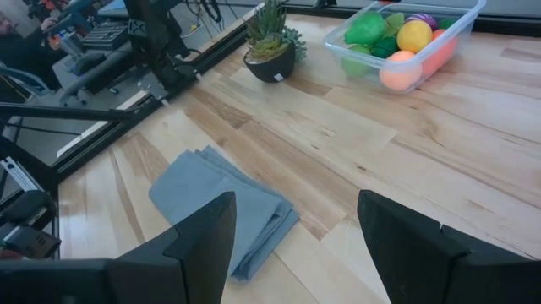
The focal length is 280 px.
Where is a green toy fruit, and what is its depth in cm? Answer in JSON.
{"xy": [365, 32], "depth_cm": 42.7}
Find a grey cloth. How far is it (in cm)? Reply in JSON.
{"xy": [201, 176], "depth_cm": 42.3}
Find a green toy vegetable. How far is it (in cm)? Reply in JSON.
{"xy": [385, 47], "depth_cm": 41.6}
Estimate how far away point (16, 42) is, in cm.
329.8
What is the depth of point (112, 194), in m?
0.52
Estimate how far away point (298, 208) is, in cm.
34.1
